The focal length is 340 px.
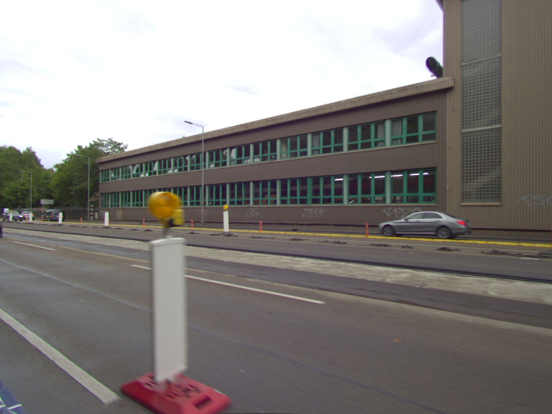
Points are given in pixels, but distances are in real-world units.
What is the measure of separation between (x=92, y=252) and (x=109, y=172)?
48718mm

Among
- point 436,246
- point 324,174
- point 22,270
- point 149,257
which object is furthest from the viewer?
point 324,174

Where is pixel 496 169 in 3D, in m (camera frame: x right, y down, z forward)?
(14.04, -2.35, 22.63)

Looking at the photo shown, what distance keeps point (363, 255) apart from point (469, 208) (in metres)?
16.5

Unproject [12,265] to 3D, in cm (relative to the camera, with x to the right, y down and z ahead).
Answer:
(-772, 166, 975)

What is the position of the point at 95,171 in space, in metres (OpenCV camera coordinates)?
(-31.95, -6.14, 59.22)

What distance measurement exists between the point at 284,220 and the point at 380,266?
23983mm

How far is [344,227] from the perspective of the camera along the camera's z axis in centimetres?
2915

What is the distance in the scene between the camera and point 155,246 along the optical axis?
14.6m

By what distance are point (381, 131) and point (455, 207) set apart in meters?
7.81

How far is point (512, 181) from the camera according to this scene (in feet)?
71.8

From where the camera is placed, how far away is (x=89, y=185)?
5736 centimetres

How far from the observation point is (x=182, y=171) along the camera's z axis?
43.6m

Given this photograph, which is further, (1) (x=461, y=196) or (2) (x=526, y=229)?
(1) (x=461, y=196)

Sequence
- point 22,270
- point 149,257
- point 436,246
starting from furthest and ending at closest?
point 436,246 → point 149,257 → point 22,270

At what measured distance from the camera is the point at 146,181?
48829 millimetres

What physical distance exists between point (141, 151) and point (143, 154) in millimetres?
689

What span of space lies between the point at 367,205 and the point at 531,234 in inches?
590

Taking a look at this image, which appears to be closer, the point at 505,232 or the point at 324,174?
the point at 505,232

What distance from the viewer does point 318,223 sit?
30567 millimetres

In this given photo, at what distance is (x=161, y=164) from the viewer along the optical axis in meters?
46.5

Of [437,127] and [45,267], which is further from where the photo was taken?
[437,127]

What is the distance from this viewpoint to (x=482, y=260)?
893cm
